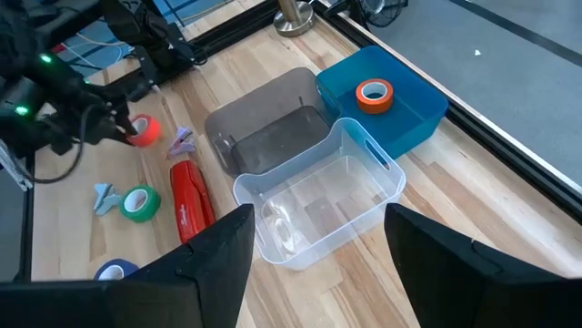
1. How far is it from the fingertips to the blue tray at (413, 112) (inches)?
17.2
